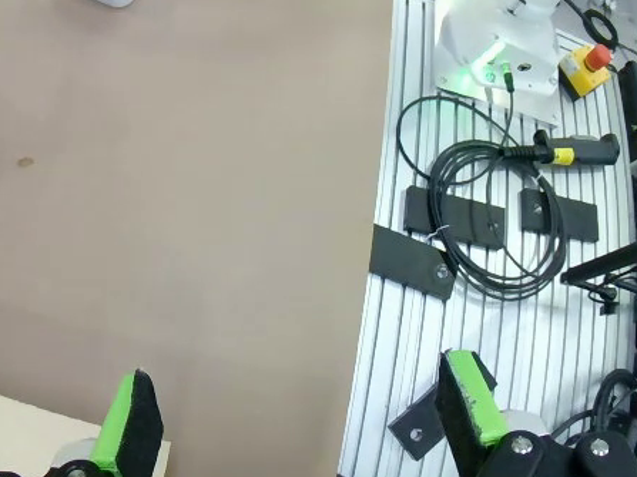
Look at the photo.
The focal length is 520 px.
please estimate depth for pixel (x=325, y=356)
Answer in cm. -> 47.8 cm
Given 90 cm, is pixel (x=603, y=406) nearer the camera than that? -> yes
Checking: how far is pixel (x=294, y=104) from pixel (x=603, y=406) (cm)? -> 58.8 cm
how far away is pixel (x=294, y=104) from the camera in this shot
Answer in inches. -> 21.1 in
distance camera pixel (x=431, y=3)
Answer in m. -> 0.817 m
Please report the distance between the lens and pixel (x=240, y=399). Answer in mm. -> 450 mm
